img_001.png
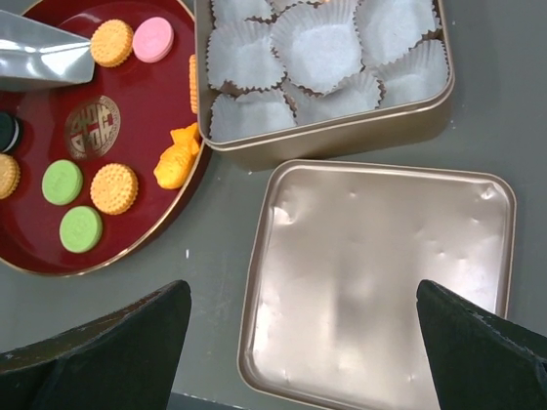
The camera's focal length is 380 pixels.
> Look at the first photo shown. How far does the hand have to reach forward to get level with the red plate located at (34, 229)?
0.170 meters
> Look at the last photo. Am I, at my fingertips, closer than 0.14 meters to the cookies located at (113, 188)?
no
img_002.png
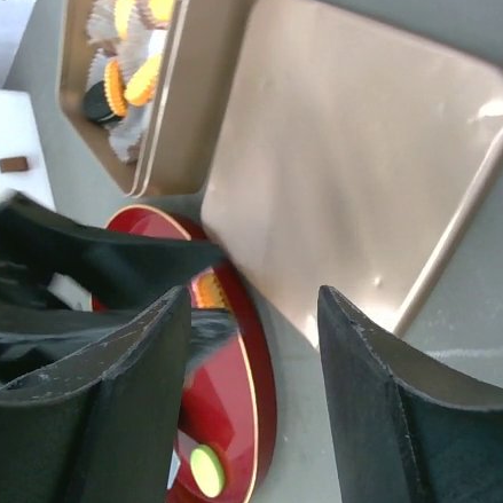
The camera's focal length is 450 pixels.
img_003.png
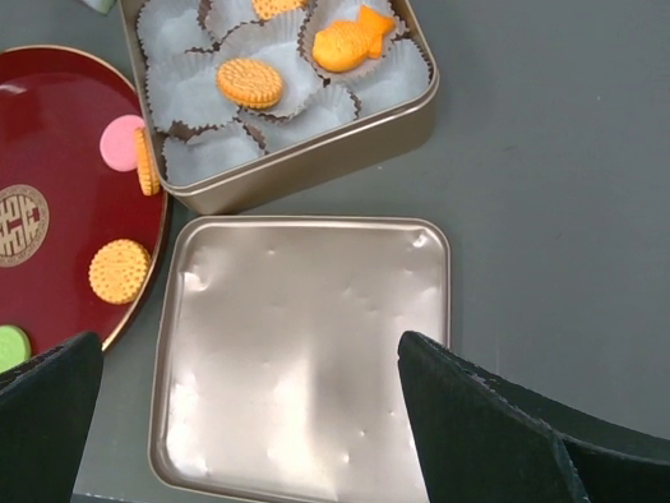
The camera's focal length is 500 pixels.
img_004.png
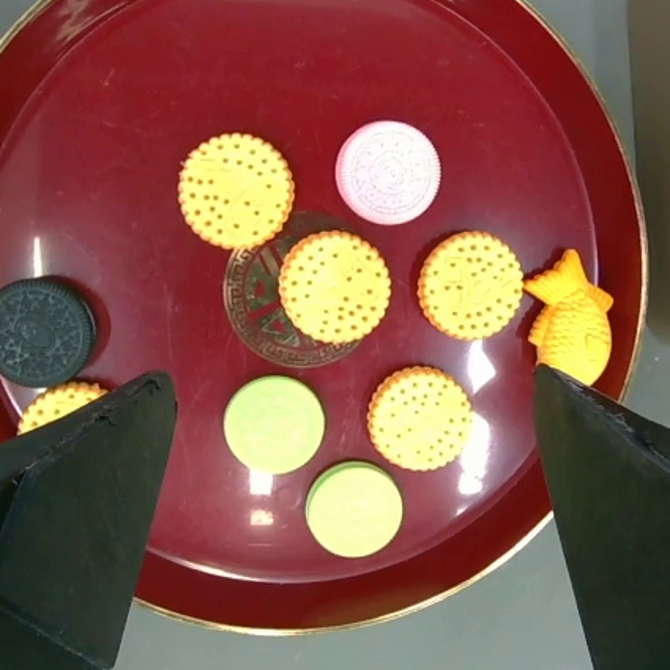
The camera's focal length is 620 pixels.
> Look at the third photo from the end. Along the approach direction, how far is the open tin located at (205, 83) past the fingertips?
0.194 meters
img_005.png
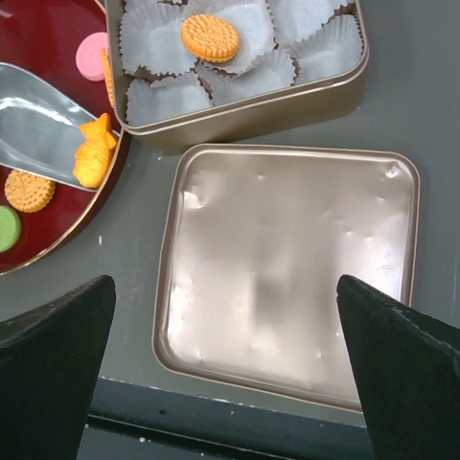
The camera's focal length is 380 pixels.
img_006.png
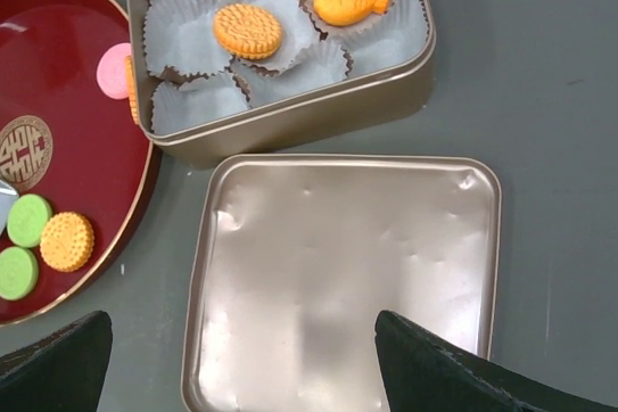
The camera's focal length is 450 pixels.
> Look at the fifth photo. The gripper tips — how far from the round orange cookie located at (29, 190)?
0.275 meters
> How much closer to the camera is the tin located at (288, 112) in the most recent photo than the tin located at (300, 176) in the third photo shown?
0.066 meters
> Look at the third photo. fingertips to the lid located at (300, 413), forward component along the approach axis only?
0.060 meters
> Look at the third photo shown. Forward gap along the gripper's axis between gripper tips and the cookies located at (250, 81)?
0.257 meters
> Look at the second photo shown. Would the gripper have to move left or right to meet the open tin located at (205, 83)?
left
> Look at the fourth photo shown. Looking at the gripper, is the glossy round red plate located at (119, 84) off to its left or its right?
left
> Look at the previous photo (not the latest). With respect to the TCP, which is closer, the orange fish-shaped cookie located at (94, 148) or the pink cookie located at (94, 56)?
the orange fish-shaped cookie
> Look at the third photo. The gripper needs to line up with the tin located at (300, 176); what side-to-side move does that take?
0.030 meters to the right
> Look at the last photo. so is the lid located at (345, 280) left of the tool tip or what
no
